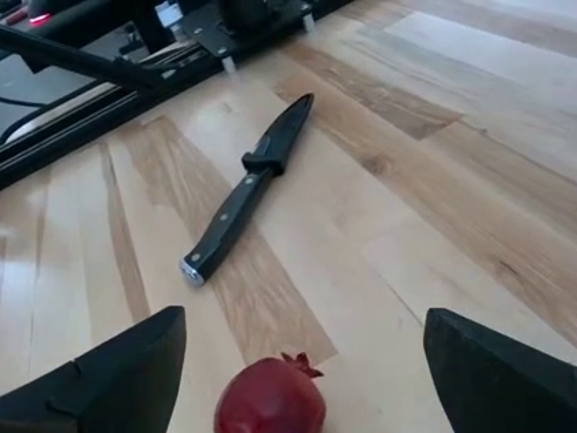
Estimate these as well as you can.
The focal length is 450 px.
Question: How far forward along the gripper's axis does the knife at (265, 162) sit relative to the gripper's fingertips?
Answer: 0.241 meters

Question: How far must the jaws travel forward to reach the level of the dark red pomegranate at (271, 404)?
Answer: 0.048 meters

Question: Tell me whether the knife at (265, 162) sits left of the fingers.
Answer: yes

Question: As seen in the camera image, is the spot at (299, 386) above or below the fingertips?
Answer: below

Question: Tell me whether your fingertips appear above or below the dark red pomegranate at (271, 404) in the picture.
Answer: above

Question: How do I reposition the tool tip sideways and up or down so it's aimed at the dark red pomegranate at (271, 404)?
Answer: 0.008 meters to the left, 0.063 meters down

